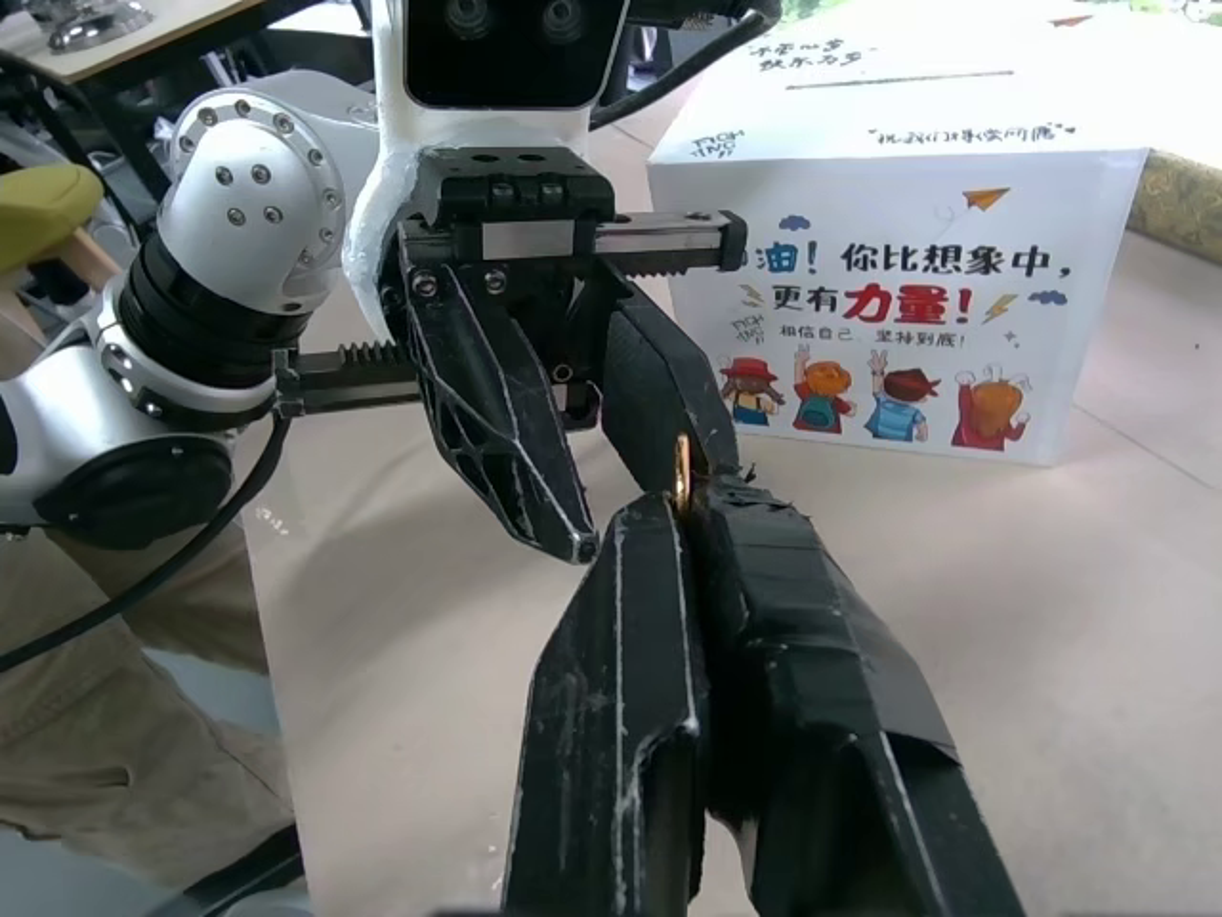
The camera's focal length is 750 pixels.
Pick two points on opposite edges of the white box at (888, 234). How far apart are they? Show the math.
Physical size ≈ 17.1 cm
Edge pixels: (865, 444), (911, 38)
Size in the image = √((911 − 865)² + (444 − 38)²) = 409 px
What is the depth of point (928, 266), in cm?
27.0
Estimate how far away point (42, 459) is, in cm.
26.0
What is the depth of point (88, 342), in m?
0.272
